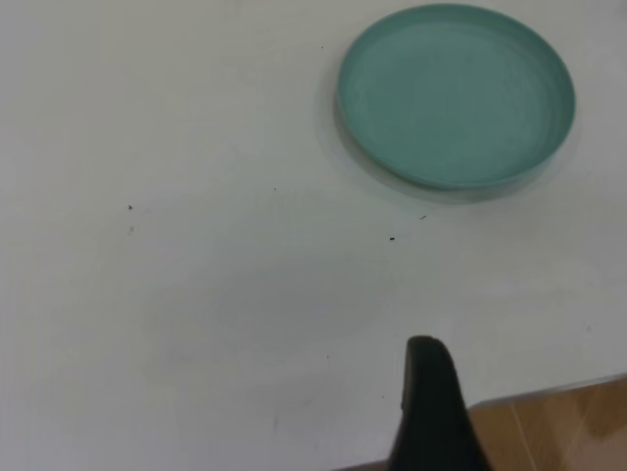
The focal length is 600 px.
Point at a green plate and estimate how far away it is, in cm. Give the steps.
Position in the image: (456, 97)
Edge pixels: (337, 96), (574, 96)
Apparent size = 574 − 337 = 237 px
Actual size ≈ 20.0 cm
Depth = focal length × actual size / apparent size = 600 × 20.0 / 237 = 50.6 cm
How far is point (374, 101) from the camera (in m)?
0.53
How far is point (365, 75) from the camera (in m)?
0.54
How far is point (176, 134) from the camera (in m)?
0.52
